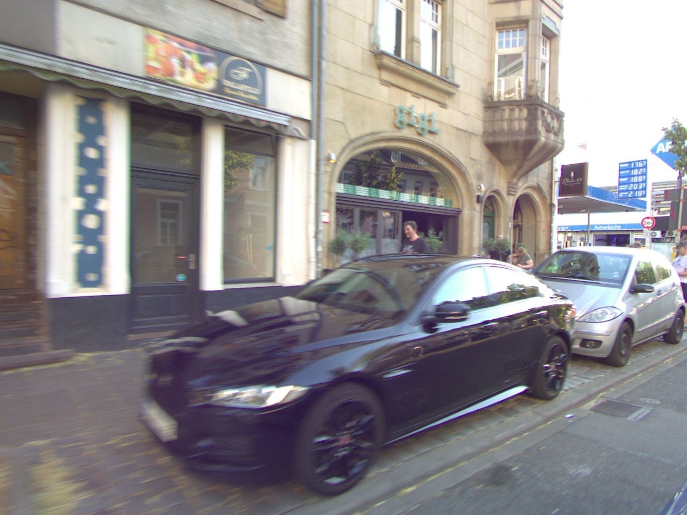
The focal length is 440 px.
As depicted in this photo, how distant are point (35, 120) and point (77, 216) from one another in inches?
61.8

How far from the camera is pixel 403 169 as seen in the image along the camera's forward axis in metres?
15.4

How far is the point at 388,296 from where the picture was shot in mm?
4946

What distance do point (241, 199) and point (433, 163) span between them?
4.93 m

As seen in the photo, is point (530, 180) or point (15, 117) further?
point (530, 180)

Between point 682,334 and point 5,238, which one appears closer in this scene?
point 5,238

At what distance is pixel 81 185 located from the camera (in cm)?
564

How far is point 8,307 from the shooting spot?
18.4 ft

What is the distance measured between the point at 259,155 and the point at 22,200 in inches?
148

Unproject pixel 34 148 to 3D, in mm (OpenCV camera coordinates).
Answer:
(-4160, -1417, 6028)

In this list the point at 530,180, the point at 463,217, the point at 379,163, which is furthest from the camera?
the point at 379,163

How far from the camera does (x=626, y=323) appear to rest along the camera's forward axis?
567cm

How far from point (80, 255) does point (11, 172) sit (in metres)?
1.63

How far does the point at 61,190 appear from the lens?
5.55m

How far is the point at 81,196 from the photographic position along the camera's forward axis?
5653mm

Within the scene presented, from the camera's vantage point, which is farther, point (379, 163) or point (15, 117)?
point (379, 163)

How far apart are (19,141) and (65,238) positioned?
1690mm

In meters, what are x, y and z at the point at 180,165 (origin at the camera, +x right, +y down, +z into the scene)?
(-2.47, -1.35, 6.76)

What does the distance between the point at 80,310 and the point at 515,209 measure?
12.7m

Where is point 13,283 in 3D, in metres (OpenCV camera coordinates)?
(-4.51, 0.34, 6.13)

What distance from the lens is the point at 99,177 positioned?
5.76 metres

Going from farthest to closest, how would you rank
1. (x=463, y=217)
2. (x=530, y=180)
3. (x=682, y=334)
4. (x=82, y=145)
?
(x=530, y=180), (x=463, y=217), (x=682, y=334), (x=82, y=145)

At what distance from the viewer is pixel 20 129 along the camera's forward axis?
6078mm
